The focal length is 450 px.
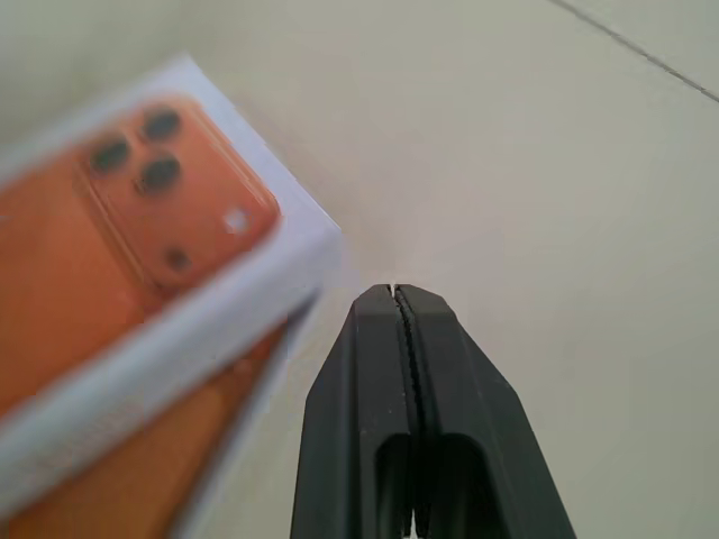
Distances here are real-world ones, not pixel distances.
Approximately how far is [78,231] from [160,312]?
3.8 centimetres

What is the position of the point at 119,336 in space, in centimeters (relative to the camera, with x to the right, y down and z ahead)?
(-6.4, 1.8, 12.0)

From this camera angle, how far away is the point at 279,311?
0.471 ft

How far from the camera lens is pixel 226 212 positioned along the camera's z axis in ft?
0.433

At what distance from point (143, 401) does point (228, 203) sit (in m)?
0.062

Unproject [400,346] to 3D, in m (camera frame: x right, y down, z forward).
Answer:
(0.008, 0.013, 0.072)

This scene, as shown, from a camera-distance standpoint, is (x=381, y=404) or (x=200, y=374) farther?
(x=200, y=374)

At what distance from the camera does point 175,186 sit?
135mm

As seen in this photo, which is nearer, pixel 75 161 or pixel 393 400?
pixel 393 400

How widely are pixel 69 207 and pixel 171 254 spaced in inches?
1.48

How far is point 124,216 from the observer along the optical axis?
0.133 m

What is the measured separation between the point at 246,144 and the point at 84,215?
0.176ft

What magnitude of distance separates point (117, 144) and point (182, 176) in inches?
1.05

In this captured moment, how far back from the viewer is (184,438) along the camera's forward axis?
0.133 m

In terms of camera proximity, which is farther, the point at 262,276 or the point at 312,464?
the point at 262,276

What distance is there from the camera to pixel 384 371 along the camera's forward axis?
65 millimetres

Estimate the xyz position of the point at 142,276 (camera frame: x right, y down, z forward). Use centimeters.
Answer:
(-6.0, 0.2, 12.6)

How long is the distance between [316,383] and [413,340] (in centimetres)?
1.7

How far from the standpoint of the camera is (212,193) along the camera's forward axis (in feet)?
0.440

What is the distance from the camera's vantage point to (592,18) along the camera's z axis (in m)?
0.213

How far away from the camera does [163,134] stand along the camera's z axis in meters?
0.142
